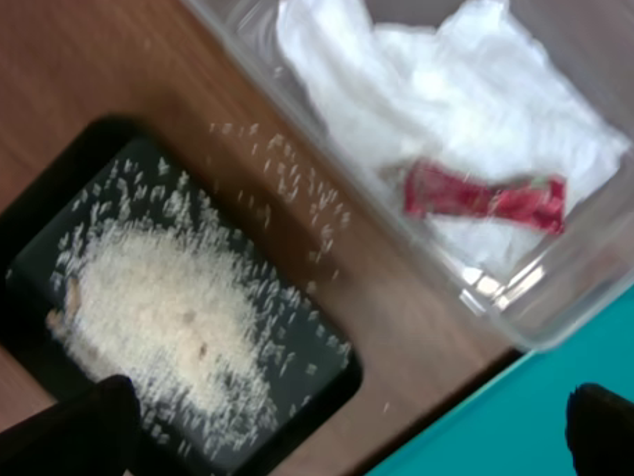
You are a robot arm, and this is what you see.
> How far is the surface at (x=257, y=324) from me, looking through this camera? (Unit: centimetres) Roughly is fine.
It's about 37 centimetres away.
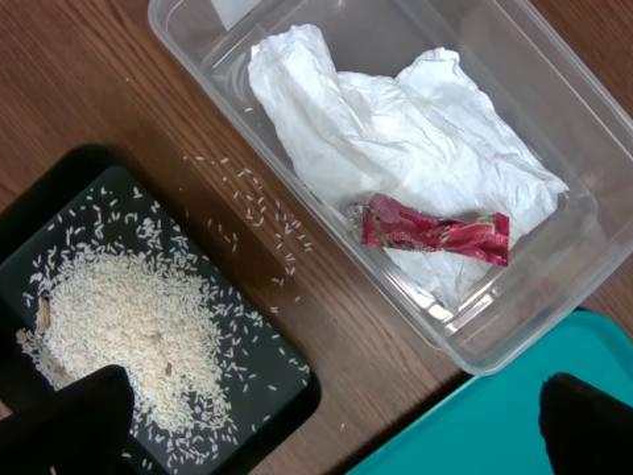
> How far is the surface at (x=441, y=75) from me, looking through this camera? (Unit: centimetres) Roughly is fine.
It's about 35 centimetres away.
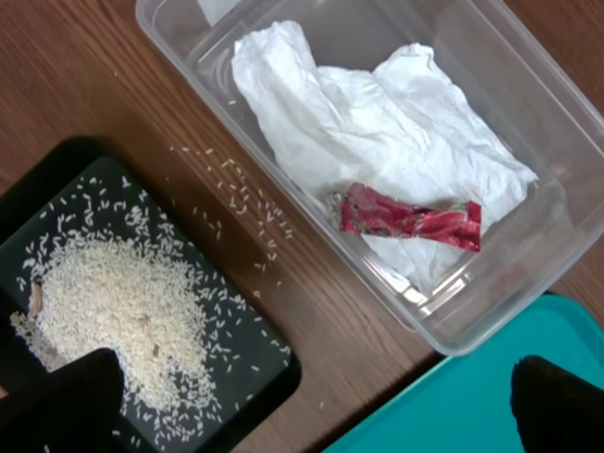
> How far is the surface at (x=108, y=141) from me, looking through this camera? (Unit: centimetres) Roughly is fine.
It's about 37 centimetres away.
